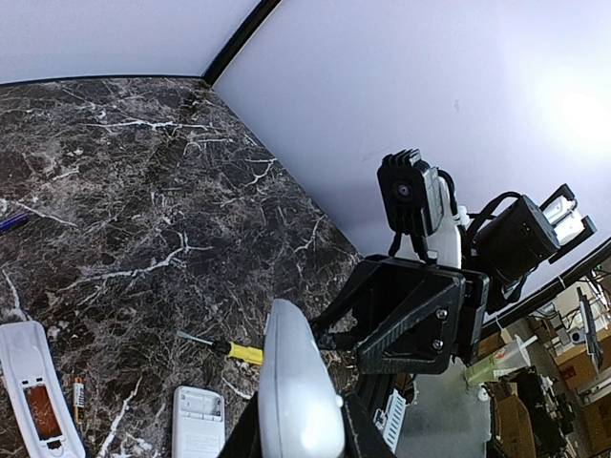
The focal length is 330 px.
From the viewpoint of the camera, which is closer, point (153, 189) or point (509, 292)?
point (509, 292)

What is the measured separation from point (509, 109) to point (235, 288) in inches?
26.15

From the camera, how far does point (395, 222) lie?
21.6 cm

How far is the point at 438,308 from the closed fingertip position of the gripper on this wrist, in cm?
12.2

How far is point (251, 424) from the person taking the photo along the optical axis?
71mm

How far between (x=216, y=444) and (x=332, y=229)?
1.779ft

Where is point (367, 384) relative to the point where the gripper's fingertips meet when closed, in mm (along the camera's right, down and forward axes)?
(114, 203, 406)

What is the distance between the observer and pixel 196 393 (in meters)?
0.299

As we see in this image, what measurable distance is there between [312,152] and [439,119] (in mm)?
319

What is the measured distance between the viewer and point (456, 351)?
20.2 centimetres

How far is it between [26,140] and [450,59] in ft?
2.598

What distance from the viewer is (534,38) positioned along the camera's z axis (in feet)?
1.642

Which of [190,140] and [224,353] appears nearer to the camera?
[224,353]

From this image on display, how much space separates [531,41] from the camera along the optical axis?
0.505 meters

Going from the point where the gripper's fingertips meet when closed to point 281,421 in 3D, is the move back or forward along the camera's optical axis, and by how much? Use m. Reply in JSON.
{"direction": "back", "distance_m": 0.034}

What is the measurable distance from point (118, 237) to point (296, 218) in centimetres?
37.5

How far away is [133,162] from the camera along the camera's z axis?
44.0cm

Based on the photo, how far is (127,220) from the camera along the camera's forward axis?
1.246 feet

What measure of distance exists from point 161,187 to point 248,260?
17.2cm

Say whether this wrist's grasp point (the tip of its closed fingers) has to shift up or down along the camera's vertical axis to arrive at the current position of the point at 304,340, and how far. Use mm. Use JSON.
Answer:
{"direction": "up", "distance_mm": 22}

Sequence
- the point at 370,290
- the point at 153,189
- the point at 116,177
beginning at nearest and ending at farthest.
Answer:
the point at 370,290, the point at 116,177, the point at 153,189

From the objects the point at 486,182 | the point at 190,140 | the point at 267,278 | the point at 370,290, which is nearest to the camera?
the point at 370,290

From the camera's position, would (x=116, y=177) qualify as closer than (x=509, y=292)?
No

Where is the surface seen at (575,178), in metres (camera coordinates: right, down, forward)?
(0.635, -0.117, 0.554)

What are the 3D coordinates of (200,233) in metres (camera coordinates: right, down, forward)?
(-0.138, 0.004, 0.458)

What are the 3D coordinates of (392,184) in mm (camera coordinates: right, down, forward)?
(62, -30, 206)

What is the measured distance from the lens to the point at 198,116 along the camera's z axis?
0.639 meters
